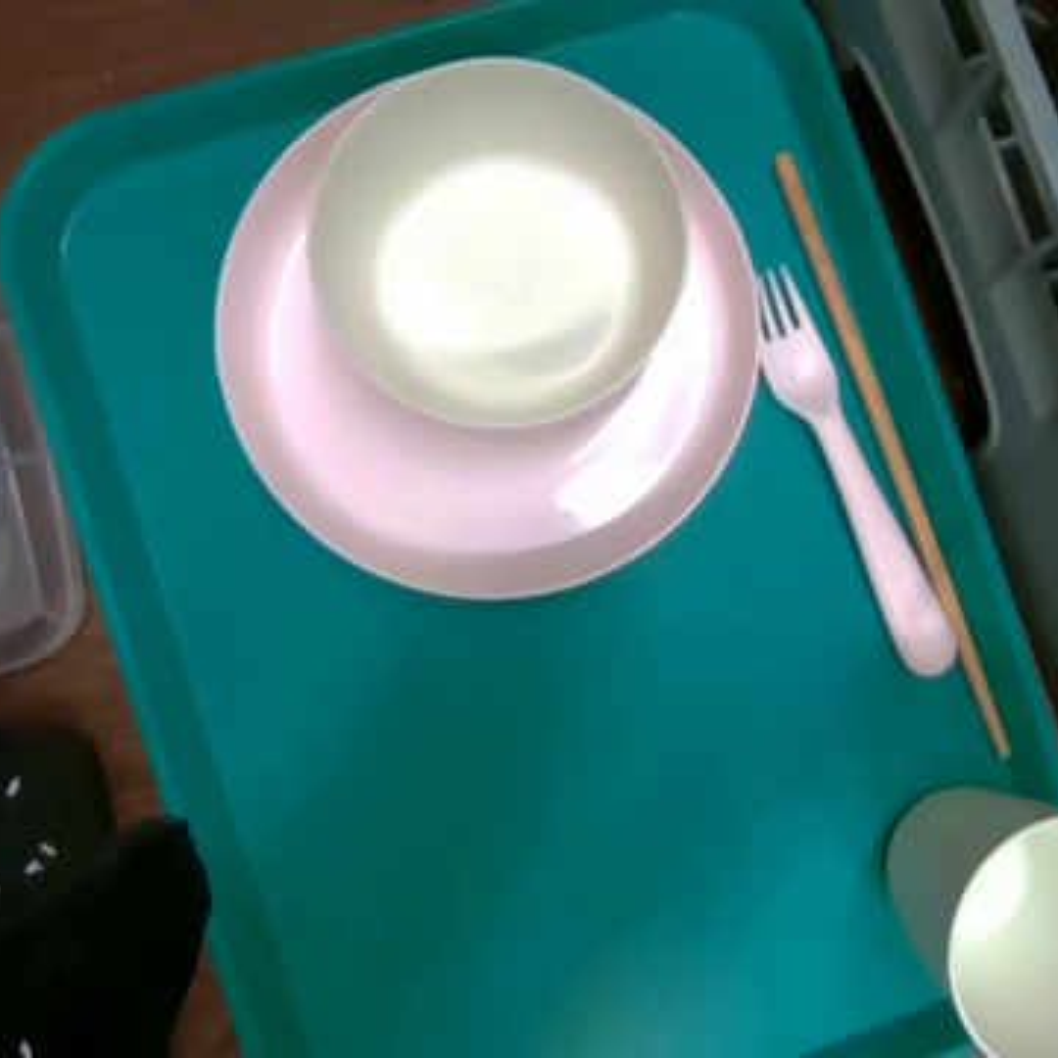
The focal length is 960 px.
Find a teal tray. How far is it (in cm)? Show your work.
Pixel: (454, 794)
Edges: (129, 687), (954, 431)
Size in the image = sqrt((954 - 129)^2 + (687 - 431)^2) = 864 px
Actual size: about 30.1 cm
Distance = focal length * actual size / size in the image = 960 * 30.1 / 864 = 33.4 cm
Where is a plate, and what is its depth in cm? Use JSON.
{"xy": [454, 504], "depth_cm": 33.9}
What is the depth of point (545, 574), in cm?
33.2
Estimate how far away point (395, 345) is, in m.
0.338
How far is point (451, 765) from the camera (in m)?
0.341
